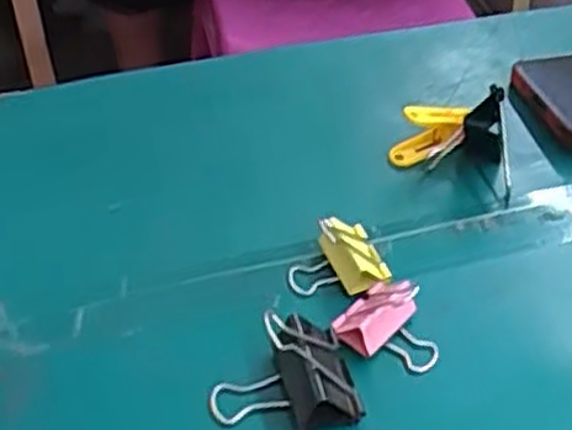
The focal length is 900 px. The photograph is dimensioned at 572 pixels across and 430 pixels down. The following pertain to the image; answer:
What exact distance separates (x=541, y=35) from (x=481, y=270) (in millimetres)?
203

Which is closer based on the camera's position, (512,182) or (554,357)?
(554,357)

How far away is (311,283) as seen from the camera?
1.269 feet

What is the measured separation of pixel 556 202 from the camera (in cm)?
42.2

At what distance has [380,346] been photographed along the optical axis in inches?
14.12

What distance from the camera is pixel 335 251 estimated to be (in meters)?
0.373

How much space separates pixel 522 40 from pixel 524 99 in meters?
0.070

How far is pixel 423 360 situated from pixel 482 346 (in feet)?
0.083

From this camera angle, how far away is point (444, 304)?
37.9 centimetres

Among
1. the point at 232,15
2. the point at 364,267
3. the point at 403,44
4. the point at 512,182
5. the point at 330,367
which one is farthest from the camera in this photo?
the point at 232,15

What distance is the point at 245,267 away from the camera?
1.279 ft

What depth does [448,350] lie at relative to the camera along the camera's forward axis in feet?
1.189

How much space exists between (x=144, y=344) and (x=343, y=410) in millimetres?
84

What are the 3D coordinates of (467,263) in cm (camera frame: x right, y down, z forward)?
(8.1, 2.1, 39.6)

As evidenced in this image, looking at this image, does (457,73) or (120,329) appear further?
(457,73)

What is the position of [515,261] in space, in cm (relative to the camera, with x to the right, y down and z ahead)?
(10.2, 2.1, 39.7)

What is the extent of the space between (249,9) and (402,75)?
0.514 metres

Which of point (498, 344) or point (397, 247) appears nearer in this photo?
point (498, 344)

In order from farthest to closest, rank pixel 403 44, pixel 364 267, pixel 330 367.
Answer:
1. pixel 403 44
2. pixel 364 267
3. pixel 330 367

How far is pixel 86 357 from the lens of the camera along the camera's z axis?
1.162 ft

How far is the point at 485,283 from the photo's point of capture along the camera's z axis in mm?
387

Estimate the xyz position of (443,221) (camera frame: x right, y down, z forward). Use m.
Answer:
(0.074, 0.003, 0.419)

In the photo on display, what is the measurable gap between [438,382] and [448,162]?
13.1cm
